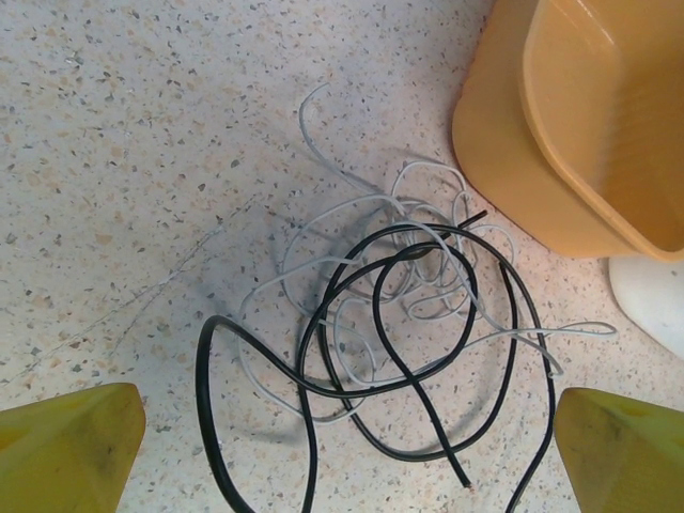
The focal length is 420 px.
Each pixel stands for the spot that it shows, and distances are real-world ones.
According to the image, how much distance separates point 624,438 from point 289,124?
177mm

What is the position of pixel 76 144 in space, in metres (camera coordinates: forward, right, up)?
(0.156, -0.100, 0.042)

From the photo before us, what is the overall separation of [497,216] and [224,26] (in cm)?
18.5

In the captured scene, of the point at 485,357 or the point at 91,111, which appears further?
the point at 485,357

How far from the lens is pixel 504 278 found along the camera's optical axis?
0.812ft

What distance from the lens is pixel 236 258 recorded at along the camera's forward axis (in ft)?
0.584

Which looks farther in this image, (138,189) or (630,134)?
(630,134)

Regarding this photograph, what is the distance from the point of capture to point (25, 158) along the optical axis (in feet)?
0.483

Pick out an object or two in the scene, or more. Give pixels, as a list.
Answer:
- pale whitish cable (364, 198)
- black cable (385, 354)

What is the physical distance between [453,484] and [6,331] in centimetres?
20.7

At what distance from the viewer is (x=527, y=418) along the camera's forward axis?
0.245 metres

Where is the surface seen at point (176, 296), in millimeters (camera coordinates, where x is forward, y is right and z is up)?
(164, -65, -16)

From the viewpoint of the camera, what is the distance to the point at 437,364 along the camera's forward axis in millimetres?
189

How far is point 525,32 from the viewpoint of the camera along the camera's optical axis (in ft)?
0.647

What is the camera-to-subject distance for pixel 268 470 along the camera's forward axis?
17.0cm

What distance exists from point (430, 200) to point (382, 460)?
137mm

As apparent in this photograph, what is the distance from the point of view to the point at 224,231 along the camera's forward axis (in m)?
0.177

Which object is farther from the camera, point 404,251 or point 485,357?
point 485,357
